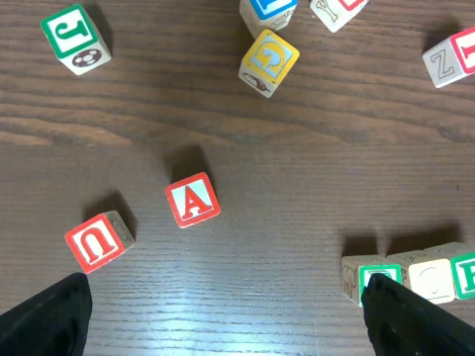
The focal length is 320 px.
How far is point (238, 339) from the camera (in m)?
0.24
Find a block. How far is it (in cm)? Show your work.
Location: (82, 53)
Edges: (55, 51), (96, 29)
Apparent size = sqrt((96 - 55)^2 + (51 - 29)^2) = 47 px
True size ≈ 3.1 cm
Depth = focal length * true size / apparent size = 320 * 3.1 / 47 = 21.1 cm
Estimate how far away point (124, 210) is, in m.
0.24
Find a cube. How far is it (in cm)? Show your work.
Location: (465, 53)
Edges: (453, 36), (469, 74)
Apparent size = sqrt((469 - 453)^2 + (74 - 36)^2) = 41 px
True size ≈ 2.9 cm
Depth = focal length * true size / apparent size = 320 * 2.9 / 41 = 22.6 cm
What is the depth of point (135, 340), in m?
0.24
